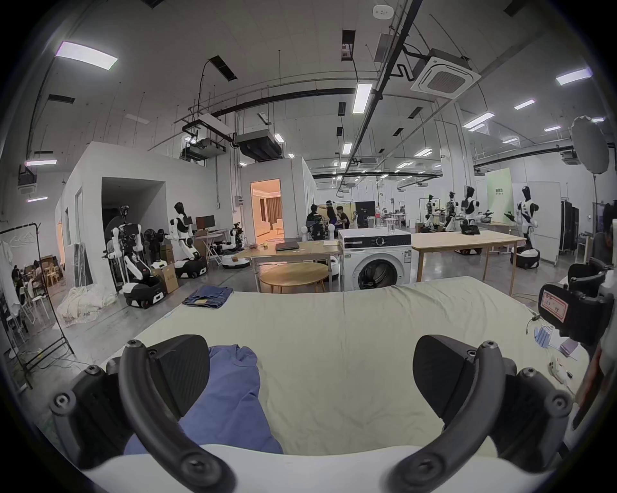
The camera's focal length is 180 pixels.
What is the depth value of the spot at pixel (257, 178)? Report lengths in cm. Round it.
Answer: 624 centimeters.
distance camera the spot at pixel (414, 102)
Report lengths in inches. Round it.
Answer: 184 inches.
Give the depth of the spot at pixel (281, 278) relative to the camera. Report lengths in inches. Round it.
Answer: 72 inches.
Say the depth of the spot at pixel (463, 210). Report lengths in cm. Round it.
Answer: 325 centimeters.
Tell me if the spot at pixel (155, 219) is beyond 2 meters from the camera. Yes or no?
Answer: Yes.
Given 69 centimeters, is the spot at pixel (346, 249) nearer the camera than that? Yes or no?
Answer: No.
